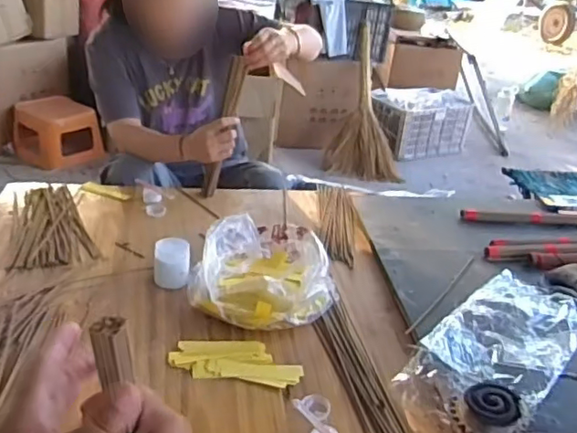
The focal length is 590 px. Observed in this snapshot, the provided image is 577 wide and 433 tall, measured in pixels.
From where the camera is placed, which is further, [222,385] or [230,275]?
[230,275]

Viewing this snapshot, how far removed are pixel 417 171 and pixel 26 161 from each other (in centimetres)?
154.1

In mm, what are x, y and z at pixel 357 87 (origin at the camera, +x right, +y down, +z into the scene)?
(292, -546, 2469)

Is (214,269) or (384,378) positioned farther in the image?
(214,269)

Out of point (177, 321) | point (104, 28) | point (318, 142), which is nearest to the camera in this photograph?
point (177, 321)

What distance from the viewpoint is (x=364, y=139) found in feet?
8.039

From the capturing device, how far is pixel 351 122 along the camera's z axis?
2.463 metres

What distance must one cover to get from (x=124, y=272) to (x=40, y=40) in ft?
5.437

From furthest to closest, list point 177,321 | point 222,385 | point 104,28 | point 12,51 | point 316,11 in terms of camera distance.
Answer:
point 316,11 > point 12,51 > point 104,28 > point 177,321 > point 222,385

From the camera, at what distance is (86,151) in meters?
2.316

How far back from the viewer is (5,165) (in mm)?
2195

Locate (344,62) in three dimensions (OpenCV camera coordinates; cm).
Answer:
(23.7, -64.8, 246.0)

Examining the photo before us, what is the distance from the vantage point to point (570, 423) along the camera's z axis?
732mm

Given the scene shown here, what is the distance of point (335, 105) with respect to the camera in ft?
8.353

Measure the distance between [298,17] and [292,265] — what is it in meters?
1.721

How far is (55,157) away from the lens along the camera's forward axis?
7.189ft

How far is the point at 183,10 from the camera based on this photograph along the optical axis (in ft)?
4.189

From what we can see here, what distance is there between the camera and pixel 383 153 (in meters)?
2.443

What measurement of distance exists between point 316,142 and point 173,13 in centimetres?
143.7

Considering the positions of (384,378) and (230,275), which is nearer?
(384,378)

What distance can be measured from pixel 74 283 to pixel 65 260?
0.067 meters

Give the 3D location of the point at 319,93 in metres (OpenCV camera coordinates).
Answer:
(0.139, -0.538, 2.561)

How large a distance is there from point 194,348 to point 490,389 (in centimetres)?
39.5
